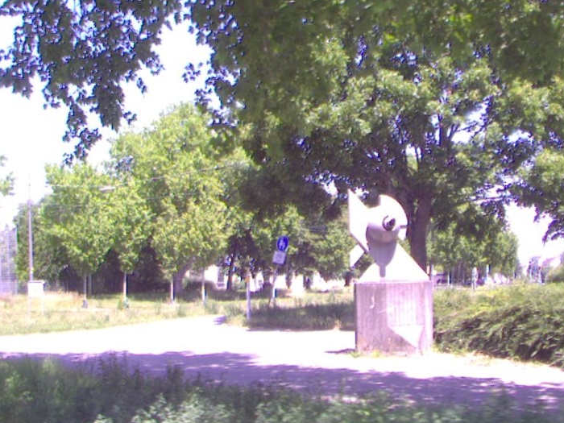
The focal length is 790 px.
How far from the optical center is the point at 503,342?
47.1 ft

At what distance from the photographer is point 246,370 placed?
14243 millimetres

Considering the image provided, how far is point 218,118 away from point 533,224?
23109mm

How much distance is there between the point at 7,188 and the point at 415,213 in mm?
37083

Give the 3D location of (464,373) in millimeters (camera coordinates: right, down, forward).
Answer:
(2946, 2498, 12456)

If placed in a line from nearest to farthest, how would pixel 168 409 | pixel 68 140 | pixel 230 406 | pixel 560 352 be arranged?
pixel 168 409
pixel 230 406
pixel 560 352
pixel 68 140

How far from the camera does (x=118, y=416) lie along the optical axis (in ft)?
22.9

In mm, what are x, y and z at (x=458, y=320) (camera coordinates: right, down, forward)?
(3605, 2127, 15844)

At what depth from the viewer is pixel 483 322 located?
1529 cm

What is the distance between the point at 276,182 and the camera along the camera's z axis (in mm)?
23512

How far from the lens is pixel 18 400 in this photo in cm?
943

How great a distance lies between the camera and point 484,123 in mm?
24415

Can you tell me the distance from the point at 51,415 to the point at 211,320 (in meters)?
22.1

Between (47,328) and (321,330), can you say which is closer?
(321,330)

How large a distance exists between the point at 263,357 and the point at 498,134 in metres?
8.85

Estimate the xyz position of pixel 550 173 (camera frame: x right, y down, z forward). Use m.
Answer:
(7.15, -0.95, 20.99)

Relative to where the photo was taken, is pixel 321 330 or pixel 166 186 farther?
pixel 166 186

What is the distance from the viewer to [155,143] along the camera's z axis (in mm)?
67846

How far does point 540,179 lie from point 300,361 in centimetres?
926

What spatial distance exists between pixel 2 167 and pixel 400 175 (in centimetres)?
3993

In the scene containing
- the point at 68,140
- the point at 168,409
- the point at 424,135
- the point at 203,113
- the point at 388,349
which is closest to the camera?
the point at 168,409

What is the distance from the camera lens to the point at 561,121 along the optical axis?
22077 millimetres

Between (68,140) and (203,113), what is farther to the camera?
(68,140)
